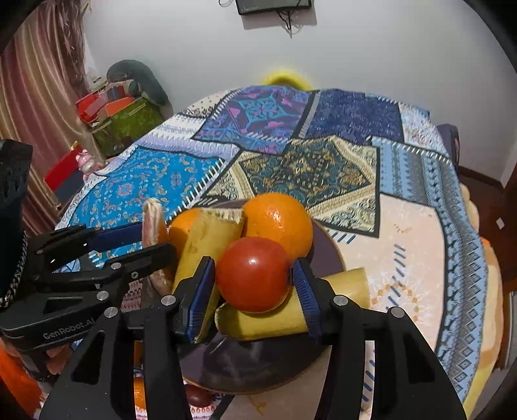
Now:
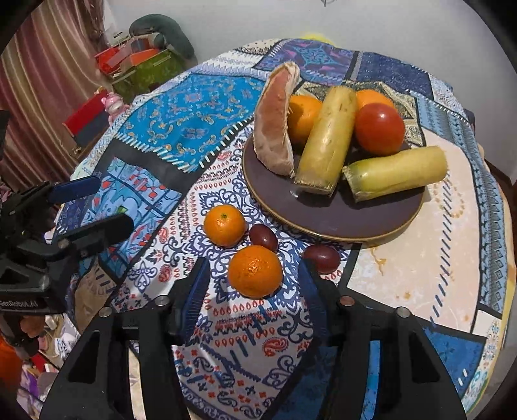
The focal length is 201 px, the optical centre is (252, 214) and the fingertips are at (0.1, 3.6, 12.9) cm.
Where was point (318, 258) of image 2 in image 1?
[190, 398]
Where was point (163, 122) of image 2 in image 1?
[99, 221]
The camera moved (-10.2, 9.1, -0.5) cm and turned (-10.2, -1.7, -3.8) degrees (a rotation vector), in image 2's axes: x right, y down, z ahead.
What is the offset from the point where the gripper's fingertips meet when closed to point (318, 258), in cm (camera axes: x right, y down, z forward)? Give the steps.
Same point in image 1: (190, 398)
Lens distortion: too large to triangulate
Depth ≈ 13.3 cm
Right of the camera ≈ 4.6 cm
Down from the camera ≈ 3.1 cm
Offset = (right, down, depth) − fingertips = (4.6, 3.1, 13.3) − (0.1, 3.6, 12.9) = (4.5, -0.5, 0.4) cm
If I closed now, would that point be between the fingertips? maybe
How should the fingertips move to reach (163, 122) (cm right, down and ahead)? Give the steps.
Same point in image 1: (99, 221)
Lens distortion: too large to triangulate
Depth ≈ 26.4 cm
Right of the camera ≈ -13.7 cm
Down from the camera ≈ -14.2 cm
Offset = (right, down, depth) − fingertips = (-13.7, -14.2, 26.4) − (0.1, 3.6, 12.9) = (-13.8, -17.8, 13.5) cm
If I closed now, would that point be between the fingertips? no
